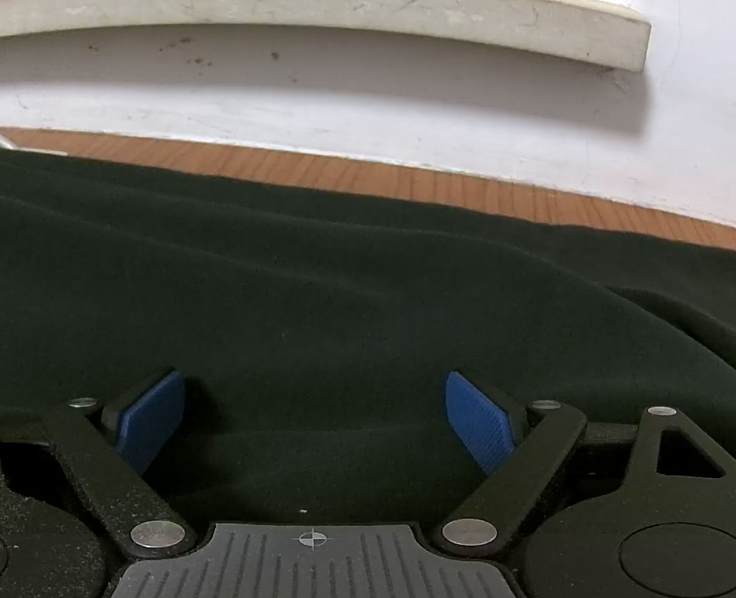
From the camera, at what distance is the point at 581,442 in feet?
0.281

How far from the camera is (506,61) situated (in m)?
0.262

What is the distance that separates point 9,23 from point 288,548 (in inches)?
13.52

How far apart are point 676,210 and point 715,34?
0.376ft

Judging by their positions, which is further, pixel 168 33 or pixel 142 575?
pixel 168 33

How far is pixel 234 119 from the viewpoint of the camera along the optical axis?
0.309 m

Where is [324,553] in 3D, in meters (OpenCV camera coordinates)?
(-0.004, 0.029, 0.056)

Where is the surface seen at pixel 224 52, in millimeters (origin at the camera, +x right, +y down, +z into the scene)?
(-83, -146, 281)

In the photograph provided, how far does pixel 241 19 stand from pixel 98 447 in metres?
0.230

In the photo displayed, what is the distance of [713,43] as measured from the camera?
0.227 meters

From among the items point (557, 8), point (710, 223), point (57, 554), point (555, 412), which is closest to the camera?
point (57, 554)

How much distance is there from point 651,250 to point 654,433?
0.193m

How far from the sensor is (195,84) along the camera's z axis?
29.7 cm

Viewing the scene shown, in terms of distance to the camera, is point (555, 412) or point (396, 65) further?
point (396, 65)

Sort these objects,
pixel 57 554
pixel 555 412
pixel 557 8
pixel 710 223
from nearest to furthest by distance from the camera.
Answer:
pixel 57 554 → pixel 555 412 → pixel 557 8 → pixel 710 223

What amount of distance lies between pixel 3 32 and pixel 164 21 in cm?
12.5

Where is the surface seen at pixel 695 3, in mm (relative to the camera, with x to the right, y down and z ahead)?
(188, -155, 215)

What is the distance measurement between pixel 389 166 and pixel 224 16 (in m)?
0.127

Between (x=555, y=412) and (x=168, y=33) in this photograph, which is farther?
(x=168, y=33)

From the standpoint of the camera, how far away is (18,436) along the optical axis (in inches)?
2.82

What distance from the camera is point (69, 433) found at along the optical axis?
7.6 cm

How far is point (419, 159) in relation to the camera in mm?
309

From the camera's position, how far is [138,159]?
29.4 cm
